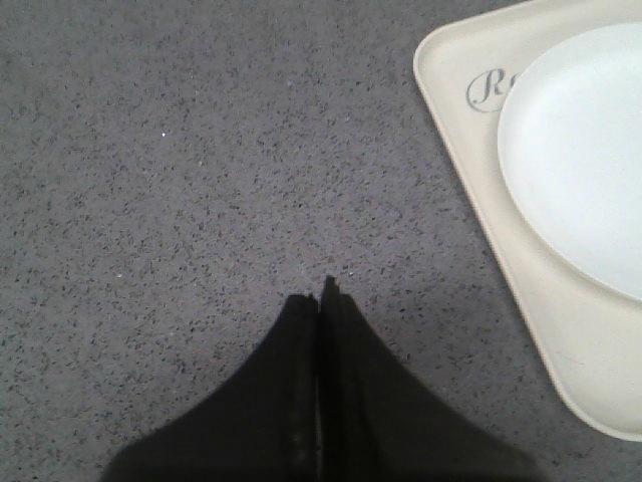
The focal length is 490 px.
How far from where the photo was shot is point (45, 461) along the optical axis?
0.845ft

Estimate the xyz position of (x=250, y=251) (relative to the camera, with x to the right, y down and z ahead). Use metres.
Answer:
(-0.044, 0.020, 0.300)

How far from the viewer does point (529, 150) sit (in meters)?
0.306

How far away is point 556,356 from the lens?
250mm

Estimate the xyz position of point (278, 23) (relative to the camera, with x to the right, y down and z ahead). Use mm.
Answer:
(-34, -152, 385)

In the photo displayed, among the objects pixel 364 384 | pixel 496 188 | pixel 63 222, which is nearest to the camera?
pixel 364 384

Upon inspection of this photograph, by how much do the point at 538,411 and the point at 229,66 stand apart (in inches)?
11.83

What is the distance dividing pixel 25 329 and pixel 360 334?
0.270m

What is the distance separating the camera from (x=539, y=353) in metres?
0.255

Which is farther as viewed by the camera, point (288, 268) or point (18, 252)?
point (18, 252)

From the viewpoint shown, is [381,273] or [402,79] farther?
[402,79]

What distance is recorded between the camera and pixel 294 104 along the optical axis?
1.140 ft

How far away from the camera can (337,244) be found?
0.296 m

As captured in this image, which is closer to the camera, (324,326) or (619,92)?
(324,326)

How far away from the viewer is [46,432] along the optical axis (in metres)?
0.264

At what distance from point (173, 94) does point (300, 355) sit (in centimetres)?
31.7

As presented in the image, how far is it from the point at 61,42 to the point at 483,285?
1.222 ft

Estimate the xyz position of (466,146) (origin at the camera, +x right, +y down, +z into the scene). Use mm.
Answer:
(92, -46, 313)

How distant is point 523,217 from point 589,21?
16.4 centimetres

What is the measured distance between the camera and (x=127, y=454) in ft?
0.190

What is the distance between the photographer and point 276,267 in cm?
29.3

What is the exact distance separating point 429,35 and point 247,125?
0.461ft

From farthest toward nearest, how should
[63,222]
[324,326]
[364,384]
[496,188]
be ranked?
1. [63,222]
2. [496,188]
3. [324,326]
4. [364,384]
